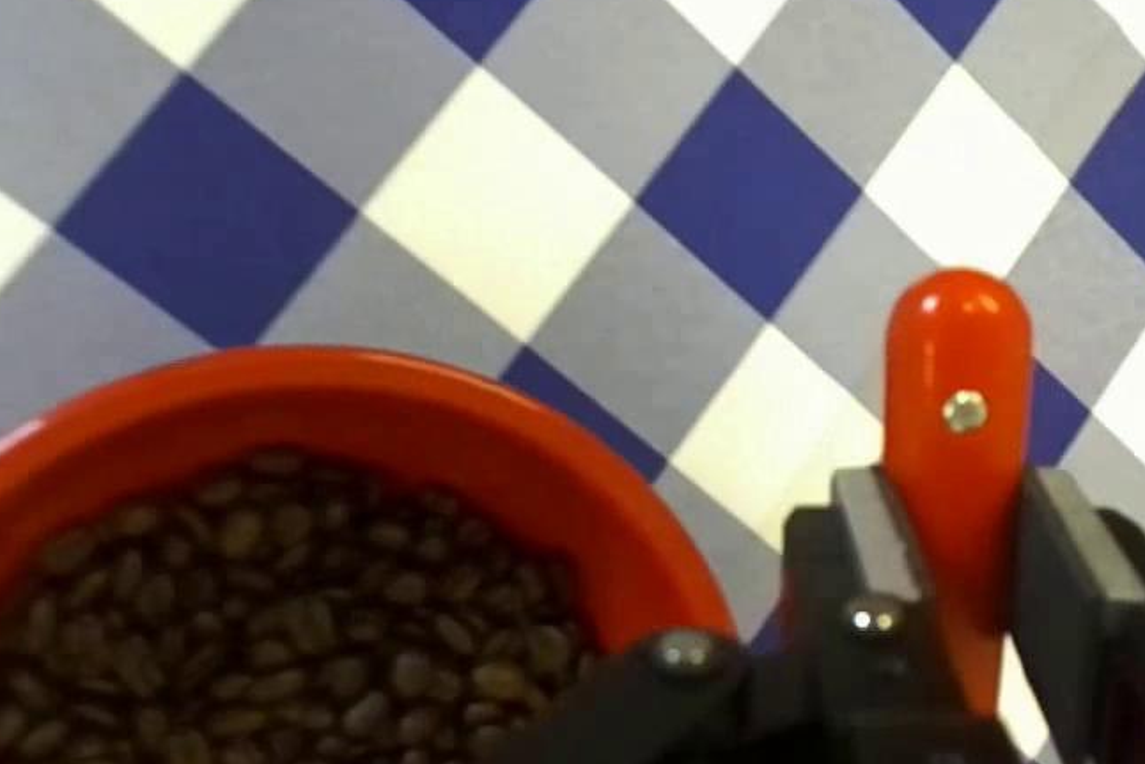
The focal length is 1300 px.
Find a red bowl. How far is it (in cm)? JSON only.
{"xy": [390, 410], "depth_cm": 23.1}
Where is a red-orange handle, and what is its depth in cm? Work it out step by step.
Pixel: (958, 362)
Edges: (896, 489), (1016, 493)
Apparent span = sqrt((1016 - 896)^2 + (493 - 489)^2) = 120 px
Physical span ≈ 1.5 cm
Depth = focal length * physical span / apparent span = 1300 * 1.5 / 120 = 16.2 cm
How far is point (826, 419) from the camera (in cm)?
31.7
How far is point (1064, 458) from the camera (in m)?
0.34
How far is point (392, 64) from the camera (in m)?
0.28
